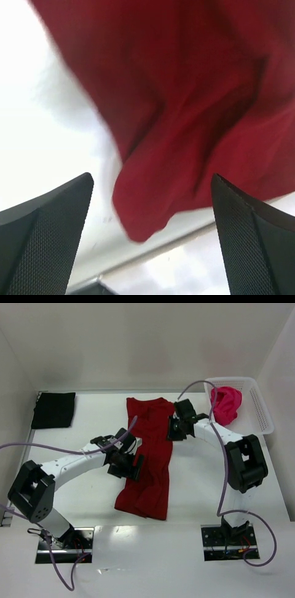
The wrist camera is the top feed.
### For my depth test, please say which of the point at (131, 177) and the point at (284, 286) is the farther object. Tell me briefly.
The point at (131, 177), I'd say.

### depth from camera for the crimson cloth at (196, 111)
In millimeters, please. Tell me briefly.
About 192 millimetres.

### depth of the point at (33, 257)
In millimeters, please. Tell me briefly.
Looks like 83 millimetres.

